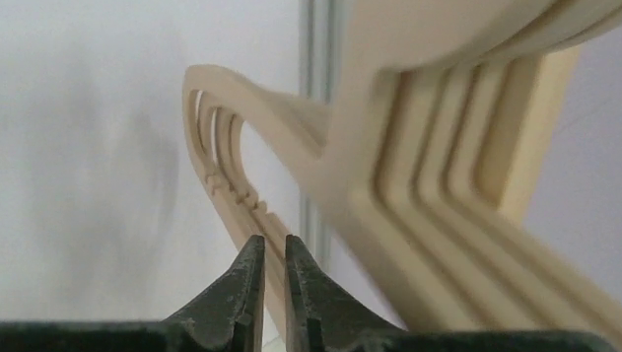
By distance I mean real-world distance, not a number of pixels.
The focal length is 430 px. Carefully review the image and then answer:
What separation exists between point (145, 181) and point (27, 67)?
13.5 centimetres

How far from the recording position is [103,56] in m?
0.322

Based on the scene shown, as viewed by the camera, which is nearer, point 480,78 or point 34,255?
point 480,78

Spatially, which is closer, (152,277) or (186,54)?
(186,54)

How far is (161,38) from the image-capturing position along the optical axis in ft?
1.149

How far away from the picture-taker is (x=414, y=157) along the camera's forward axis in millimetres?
106

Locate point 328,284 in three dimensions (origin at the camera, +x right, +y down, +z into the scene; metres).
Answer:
(0.004, 0.025, 0.098)

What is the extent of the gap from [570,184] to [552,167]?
0.058 feet

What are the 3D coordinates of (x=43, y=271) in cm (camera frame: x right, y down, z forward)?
(-22.9, 8.2, 34.3)

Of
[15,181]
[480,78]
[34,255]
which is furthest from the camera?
[34,255]

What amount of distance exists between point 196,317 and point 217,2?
0.355 metres

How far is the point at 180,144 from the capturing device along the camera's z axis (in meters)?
0.397

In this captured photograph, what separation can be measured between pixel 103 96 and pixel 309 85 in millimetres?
215

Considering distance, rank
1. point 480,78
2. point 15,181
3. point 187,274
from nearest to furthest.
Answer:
point 480,78 < point 15,181 < point 187,274

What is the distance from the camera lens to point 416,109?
0.328 ft

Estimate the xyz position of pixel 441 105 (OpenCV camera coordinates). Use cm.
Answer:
(3.0, -1.7, 10.4)

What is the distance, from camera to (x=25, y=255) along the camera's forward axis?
1.077ft

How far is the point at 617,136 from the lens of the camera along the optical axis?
299mm

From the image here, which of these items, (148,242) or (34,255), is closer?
(34,255)

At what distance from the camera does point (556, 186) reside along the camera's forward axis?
13.34 inches

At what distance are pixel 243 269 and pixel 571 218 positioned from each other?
31.9cm

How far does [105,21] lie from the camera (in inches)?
12.38

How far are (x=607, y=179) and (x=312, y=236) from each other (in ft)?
1.102
